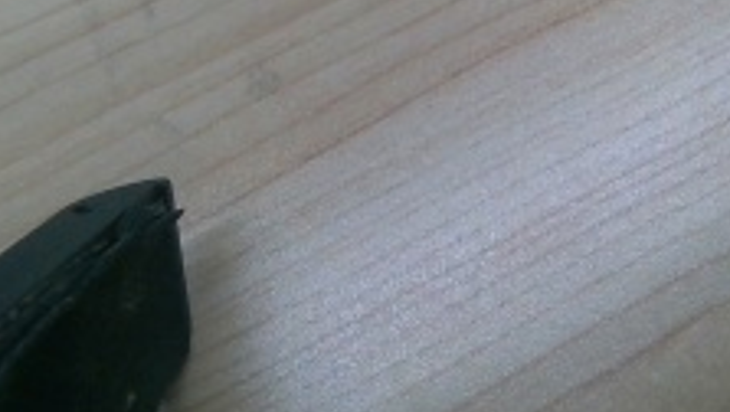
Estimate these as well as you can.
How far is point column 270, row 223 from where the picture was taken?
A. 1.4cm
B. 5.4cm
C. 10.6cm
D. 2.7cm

C. 10.6cm

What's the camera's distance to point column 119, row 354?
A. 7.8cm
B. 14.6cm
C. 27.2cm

A. 7.8cm

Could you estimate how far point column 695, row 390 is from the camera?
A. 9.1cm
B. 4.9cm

A. 9.1cm

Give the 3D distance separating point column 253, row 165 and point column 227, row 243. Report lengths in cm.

1.2cm.

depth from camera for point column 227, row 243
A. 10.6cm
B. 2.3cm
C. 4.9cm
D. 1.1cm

A. 10.6cm

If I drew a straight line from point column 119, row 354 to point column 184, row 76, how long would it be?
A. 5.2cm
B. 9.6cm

A. 5.2cm

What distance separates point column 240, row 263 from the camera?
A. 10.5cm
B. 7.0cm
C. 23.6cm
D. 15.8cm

A. 10.5cm

